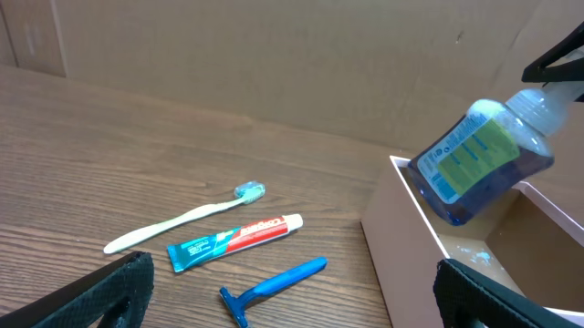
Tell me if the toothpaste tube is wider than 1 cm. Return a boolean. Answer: True
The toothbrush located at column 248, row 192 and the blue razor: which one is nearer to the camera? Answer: The blue razor, it seems.
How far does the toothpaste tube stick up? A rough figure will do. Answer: Its top is 2 cm up.
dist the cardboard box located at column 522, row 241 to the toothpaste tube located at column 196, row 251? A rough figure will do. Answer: That's roughly 38 cm.
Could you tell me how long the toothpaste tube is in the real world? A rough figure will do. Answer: I make the toothpaste tube about 14 cm.
